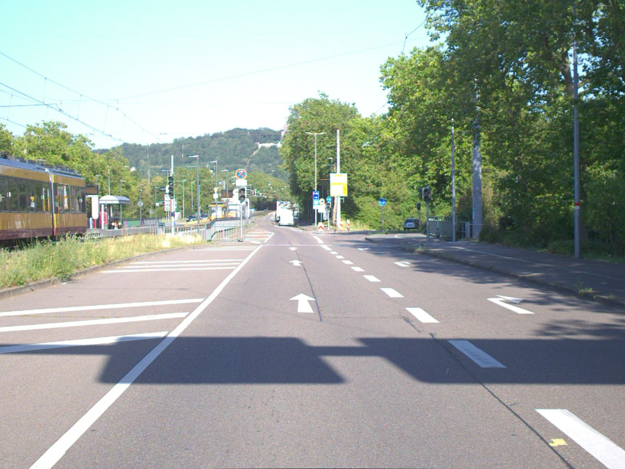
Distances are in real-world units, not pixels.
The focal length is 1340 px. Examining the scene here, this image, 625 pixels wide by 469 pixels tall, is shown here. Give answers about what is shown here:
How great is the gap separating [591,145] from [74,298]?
2550 centimetres

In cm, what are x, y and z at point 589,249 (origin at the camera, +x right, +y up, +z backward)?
(863, -47, -4163)

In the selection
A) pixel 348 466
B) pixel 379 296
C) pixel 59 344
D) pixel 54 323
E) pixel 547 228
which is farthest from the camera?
pixel 547 228

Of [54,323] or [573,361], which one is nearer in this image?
[573,361]

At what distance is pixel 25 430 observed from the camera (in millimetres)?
9285

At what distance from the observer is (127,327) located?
58.6 feet

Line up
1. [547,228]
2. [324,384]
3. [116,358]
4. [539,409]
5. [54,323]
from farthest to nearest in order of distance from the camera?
[547,228]
[54,323]
[116,358]
[324,384]
[539,409]

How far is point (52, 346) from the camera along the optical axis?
15.1m

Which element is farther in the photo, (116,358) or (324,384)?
(116,358)

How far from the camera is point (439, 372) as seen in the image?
13.2m

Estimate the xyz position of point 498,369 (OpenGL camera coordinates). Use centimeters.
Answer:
(188, -135, -1351)

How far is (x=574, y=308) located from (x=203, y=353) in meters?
10.4

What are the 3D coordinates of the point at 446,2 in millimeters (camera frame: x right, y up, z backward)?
(5735, 9891, -57392)

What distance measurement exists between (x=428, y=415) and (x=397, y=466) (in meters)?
2.13

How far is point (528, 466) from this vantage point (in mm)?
8142

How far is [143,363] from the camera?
13.5 m

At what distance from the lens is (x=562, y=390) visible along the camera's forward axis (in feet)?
39.2

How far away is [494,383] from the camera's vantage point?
483 inches

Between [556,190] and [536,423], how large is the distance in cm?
4679

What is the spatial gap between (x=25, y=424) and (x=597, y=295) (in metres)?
17.4

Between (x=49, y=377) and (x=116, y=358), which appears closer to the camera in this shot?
(x=49, y=377)

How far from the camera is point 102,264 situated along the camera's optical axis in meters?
34.6

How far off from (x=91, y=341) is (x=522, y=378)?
5521 mm
